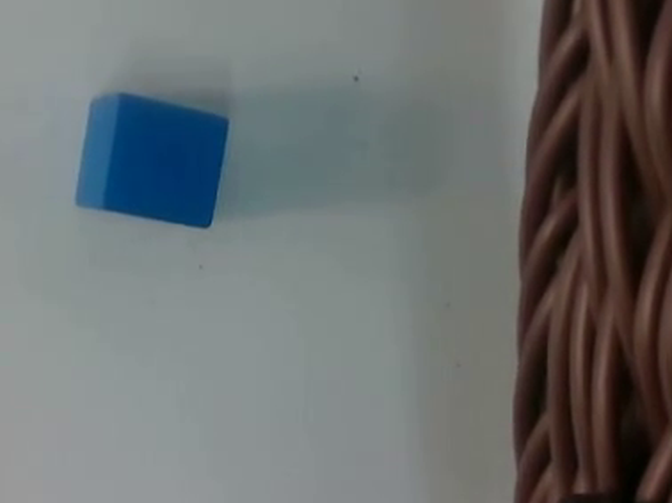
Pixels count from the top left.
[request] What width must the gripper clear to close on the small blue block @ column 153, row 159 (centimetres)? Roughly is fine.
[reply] 4cm
